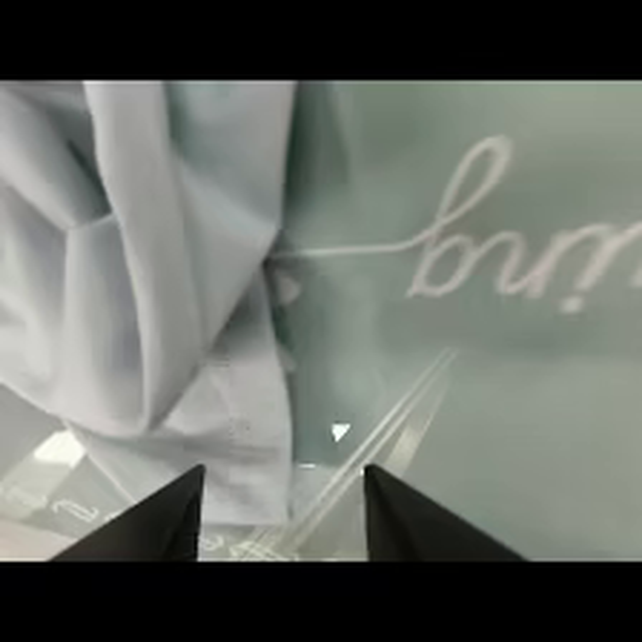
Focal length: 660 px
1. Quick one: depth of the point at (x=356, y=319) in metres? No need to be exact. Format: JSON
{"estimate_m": 0.20}
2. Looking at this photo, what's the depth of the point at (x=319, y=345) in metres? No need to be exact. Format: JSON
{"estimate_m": 0.21}
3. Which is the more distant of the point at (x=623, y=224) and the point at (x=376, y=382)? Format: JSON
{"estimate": "point at (x=376, y=382)"}
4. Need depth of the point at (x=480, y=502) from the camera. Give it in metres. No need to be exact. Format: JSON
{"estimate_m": 0.20}
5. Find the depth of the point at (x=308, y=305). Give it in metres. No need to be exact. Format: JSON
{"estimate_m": 0.20}
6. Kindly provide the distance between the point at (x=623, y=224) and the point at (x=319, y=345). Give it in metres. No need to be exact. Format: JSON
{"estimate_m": 0.09}
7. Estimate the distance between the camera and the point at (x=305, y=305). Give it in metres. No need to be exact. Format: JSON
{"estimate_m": 0.20}
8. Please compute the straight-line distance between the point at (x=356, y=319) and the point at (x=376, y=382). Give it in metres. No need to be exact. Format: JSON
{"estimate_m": 0.02}
